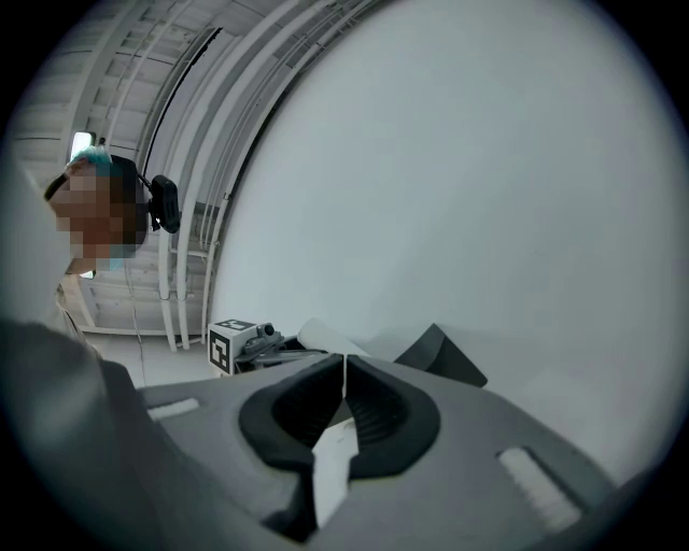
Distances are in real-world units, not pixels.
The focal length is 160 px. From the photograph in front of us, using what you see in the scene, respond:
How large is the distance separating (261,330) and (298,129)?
2.464 ft

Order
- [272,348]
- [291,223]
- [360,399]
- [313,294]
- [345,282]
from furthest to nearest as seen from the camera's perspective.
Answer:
[291,223], [313,294], [345,282], [272,348], [360,399]

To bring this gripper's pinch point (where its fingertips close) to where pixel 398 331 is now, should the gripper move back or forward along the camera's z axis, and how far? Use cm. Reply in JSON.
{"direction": "forward", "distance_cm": 10.5}

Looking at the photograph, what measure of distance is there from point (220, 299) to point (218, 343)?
118.1 cm

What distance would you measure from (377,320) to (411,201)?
0.598 feet

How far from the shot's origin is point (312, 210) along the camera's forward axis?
367mm

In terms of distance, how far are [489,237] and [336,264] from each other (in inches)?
9.37

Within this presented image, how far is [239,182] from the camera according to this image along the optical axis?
1.108 meters

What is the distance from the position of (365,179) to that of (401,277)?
194 millimetres

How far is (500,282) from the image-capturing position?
141 mm

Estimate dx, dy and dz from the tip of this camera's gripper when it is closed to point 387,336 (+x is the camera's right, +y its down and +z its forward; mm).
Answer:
(62, 34, 115)

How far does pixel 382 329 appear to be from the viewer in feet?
0.746

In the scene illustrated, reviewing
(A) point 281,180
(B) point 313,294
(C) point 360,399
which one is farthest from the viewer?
(A) point 281,180

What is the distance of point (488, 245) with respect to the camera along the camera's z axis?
0.152 meters

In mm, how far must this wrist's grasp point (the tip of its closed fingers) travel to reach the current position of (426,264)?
157

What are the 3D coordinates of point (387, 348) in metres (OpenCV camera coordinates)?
(0.056, 0.105, 0.219)

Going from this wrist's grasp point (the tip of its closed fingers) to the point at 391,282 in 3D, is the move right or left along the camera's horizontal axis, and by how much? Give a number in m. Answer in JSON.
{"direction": "right", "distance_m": 0.068}

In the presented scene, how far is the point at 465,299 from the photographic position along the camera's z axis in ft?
0.539

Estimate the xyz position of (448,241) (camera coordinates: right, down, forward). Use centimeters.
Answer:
(12.5, -4.3, 18.2)

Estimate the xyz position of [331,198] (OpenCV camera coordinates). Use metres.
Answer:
(-0.037, -0.166, 0.329)

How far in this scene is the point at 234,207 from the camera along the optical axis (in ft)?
3.529

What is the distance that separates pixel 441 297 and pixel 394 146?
266mm

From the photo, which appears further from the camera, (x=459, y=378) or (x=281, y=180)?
(x=281, y=180)

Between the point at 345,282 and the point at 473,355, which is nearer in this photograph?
the point at 473,355

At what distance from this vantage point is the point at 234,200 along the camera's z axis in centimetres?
111.6

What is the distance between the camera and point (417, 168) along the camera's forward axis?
8.39 inches

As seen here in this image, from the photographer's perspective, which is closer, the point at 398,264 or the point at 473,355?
the point at 473,355
